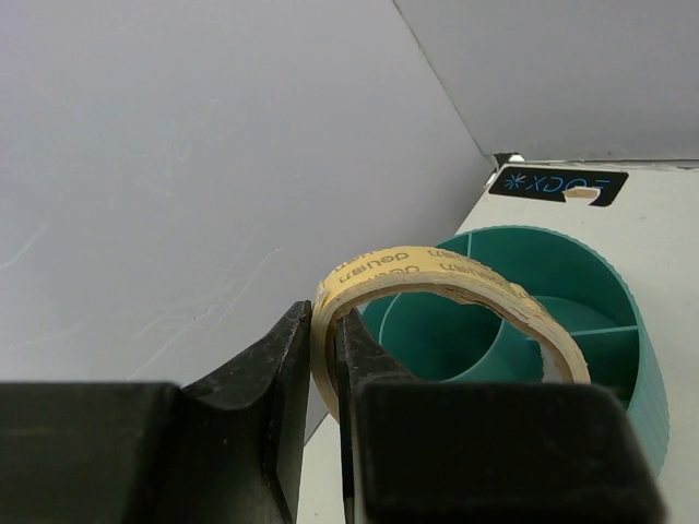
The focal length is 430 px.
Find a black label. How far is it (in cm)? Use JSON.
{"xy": [556, 183], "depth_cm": 35.7}
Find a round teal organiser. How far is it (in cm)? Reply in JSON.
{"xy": [595, 285], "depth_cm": 21.3}
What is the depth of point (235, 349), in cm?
35.1
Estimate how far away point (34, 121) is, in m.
0.248
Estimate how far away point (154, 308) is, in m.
0.309
